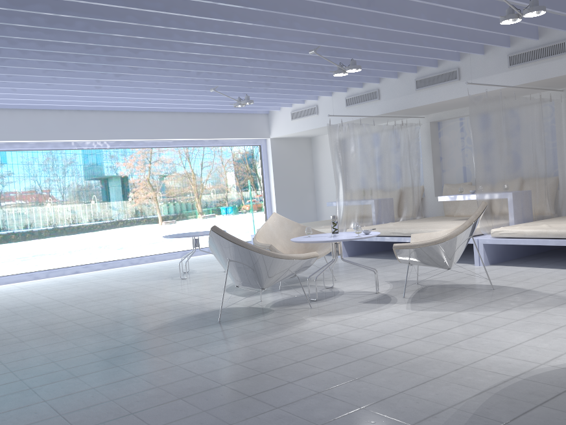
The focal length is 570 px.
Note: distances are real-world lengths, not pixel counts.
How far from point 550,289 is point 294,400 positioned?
2.95 metres

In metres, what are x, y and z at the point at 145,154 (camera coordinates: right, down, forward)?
(-2.67, -1.13, 11.16)

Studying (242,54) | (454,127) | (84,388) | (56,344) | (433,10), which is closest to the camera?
(84,388)

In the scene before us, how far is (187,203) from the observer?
38.3ft

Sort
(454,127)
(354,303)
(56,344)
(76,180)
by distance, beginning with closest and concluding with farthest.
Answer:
(56,344) → (354,303) → (454,127) → (76,180)

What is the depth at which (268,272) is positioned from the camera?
4.50 m

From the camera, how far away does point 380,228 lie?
24.3 ft

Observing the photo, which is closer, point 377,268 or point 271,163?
point 377,268

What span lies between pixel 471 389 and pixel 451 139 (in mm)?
6901

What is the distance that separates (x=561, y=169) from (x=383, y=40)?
121 inches

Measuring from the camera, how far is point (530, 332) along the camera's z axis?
3.49m

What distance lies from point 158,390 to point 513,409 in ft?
5.62

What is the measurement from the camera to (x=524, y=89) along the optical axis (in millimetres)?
7221

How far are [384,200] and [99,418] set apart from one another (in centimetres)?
650

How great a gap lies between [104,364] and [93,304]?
2.40m

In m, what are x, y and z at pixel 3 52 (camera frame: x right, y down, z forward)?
(-2.63, -1.50, 5.43)

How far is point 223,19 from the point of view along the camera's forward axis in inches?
191

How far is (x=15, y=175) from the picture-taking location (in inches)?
384

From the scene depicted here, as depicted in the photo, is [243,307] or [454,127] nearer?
[243,307]

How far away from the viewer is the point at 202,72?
7109mm

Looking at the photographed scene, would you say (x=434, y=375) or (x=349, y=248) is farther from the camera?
(x=349, y=248)

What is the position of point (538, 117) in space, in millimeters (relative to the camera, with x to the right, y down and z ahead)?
(3123, -1165, 7044)

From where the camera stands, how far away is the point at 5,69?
608cm
